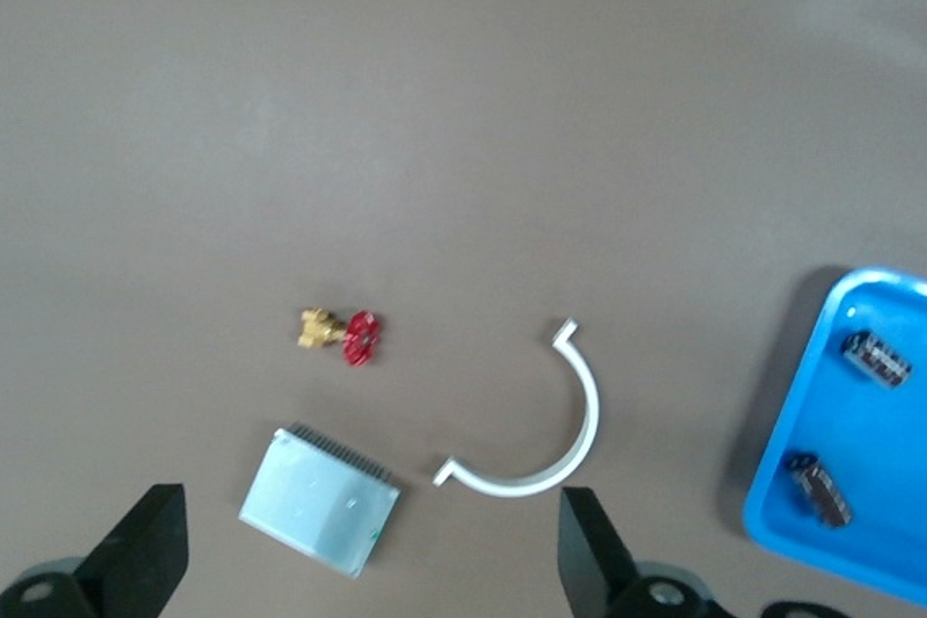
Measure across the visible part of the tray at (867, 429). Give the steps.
True span ≈ 25.2 cm
Edges: (837, 285), (837, 573)
Span in pixels = 573 - 285 = 288 px
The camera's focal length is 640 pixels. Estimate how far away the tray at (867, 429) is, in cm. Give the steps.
Depth = focal length × true span / span in pixels = 640 × 25.2 / 288 = 56.0 cm
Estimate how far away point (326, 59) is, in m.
0.606
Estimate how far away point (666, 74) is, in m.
0.565
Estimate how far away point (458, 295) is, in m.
0.605
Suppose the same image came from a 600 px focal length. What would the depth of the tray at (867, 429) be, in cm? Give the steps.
Depth = focal length × true span / span in pixels = 600 × 25.2 / 288 = 52.5 cm
